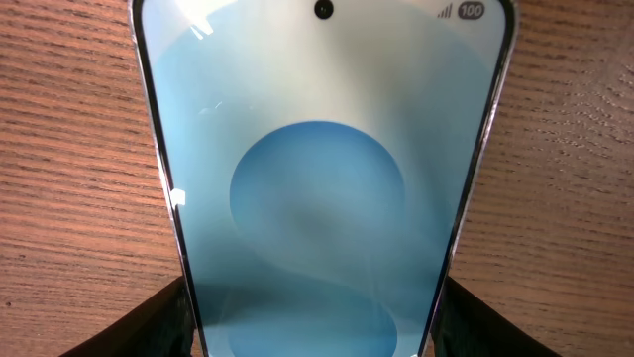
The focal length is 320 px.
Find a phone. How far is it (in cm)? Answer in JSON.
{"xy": [322, 98], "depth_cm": 6.3}
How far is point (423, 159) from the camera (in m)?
0.069
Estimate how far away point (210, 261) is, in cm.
7.9
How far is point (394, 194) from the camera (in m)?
0.072
